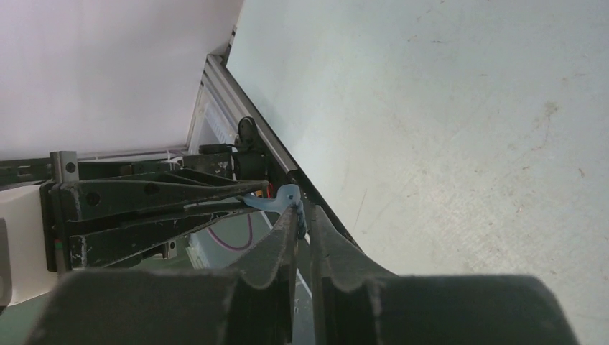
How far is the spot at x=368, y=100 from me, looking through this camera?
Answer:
39.0 cm
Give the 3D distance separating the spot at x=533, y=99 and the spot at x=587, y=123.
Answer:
4.2 cm
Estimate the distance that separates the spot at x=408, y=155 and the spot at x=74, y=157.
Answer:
31.0 cm
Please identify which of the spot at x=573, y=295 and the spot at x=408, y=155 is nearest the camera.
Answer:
the spot at x=573, y=295
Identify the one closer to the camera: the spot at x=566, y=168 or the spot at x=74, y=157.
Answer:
the spot at x=74, y=157
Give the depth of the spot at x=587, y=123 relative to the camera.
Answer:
23.8 cm
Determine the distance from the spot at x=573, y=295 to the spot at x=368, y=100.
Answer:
27.7 cm
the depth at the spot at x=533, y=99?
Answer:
26.1 cm
